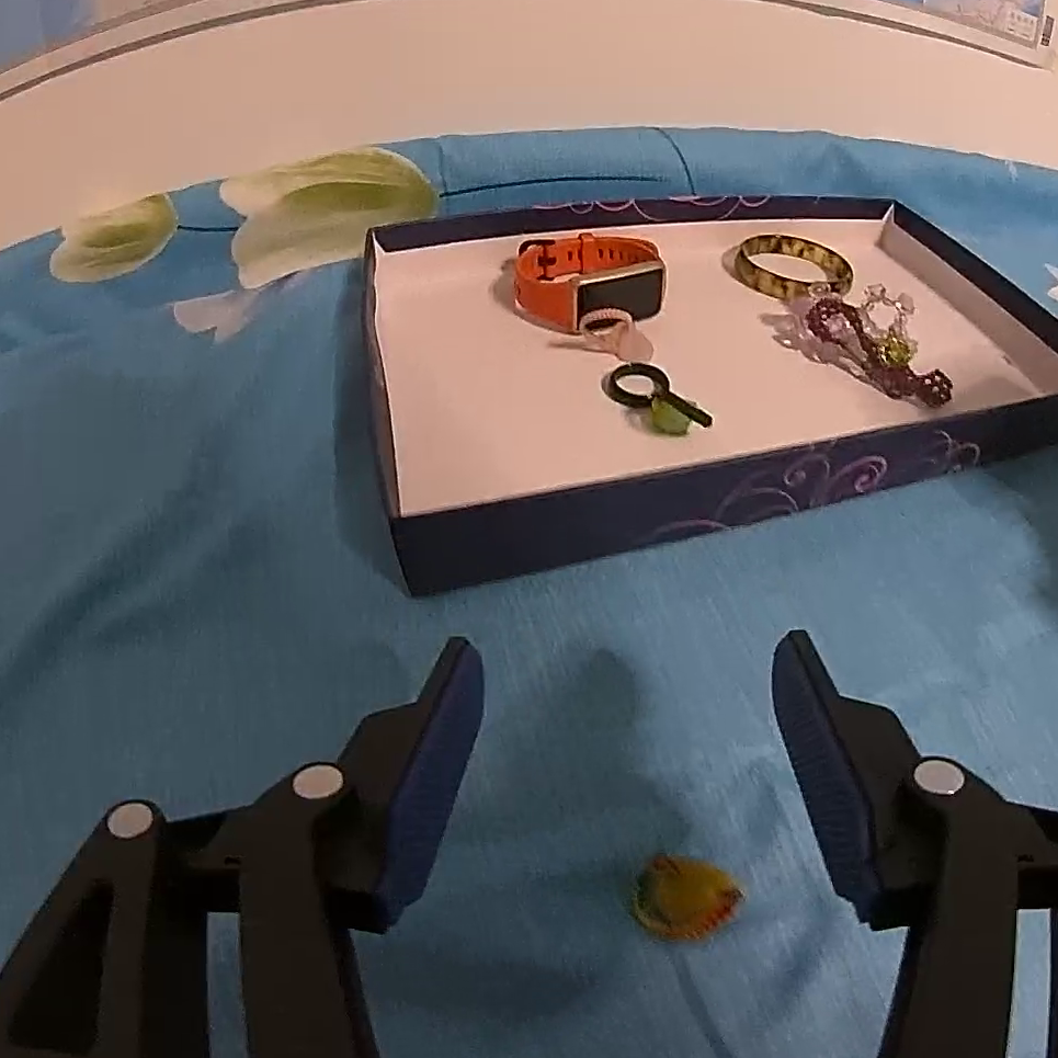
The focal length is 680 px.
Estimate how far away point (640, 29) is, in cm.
33.3
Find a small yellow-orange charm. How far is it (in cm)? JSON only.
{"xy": [684, 895], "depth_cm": 11.7}
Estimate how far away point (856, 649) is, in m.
0.173
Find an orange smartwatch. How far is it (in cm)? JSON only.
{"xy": [587, 283], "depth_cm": 25.3}
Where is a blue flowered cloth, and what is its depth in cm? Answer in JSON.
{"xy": [126, 603], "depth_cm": 15.7}
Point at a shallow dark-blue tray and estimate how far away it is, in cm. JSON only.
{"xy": [729, 511], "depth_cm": 19.3}
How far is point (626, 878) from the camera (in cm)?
12.5
